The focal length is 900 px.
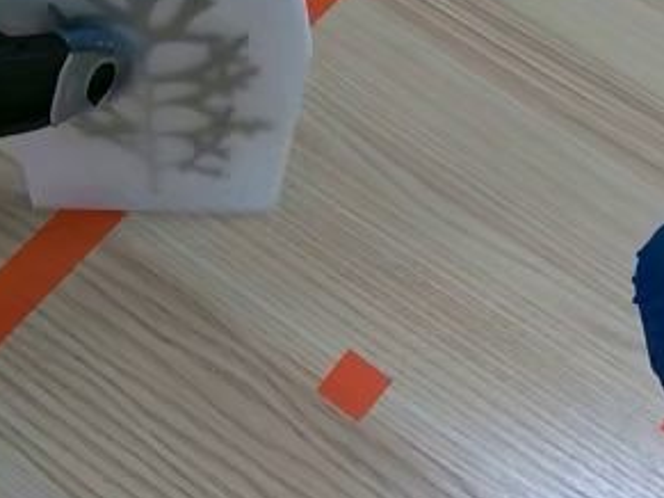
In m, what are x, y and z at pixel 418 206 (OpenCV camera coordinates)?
(0.034, -0.017, 0.350)

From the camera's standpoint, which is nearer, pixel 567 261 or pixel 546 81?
pixel 567 261

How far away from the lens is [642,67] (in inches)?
15.65

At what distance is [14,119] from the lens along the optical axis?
236mm

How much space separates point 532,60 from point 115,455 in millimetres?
240

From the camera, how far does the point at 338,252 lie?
336mm

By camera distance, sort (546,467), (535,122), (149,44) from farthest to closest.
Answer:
(535,122)
(546,467)
(149,44)

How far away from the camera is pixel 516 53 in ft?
1.28

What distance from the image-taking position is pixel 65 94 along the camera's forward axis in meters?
0.25

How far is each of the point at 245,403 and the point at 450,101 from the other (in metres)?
0.15

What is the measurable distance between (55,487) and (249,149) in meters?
0.12

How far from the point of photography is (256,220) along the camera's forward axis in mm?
337

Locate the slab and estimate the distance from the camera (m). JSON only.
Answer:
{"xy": [183, 37], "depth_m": 0.261}

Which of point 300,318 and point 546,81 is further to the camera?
point 546,81

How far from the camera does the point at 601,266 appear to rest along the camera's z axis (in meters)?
0.35

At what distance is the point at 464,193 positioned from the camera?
1.167 feet

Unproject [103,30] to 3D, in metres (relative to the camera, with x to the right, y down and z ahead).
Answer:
(-0.066, -0.063, 0.257)

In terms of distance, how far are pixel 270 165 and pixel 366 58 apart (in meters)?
0.09
